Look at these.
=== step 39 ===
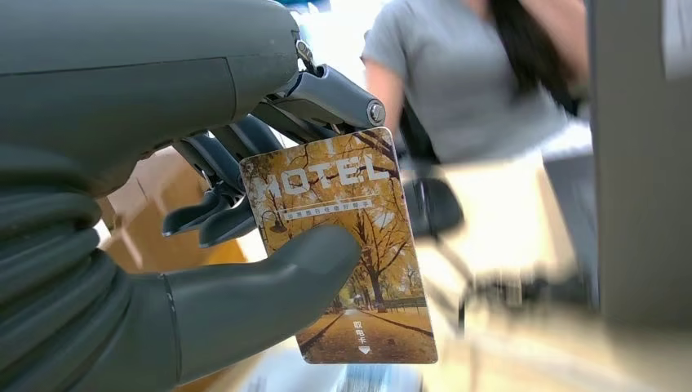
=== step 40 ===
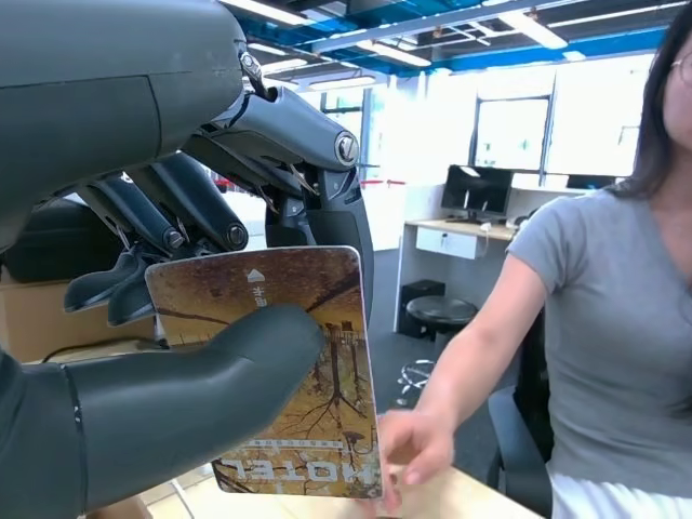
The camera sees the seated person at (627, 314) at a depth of 629 mm.
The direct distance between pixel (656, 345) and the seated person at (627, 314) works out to 49 mm.
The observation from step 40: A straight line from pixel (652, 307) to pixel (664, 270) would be 49 mm long.
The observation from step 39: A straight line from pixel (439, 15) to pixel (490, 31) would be 103 mm long.
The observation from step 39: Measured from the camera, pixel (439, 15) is 689 mm away.
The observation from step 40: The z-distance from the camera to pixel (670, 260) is 623 mm.
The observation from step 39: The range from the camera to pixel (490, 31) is 684 mm.
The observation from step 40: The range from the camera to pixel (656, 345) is 617 mm.
